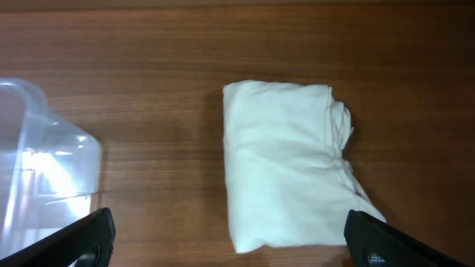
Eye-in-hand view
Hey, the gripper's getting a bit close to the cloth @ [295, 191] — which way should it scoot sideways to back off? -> left
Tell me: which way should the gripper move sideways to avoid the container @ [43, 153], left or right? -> right
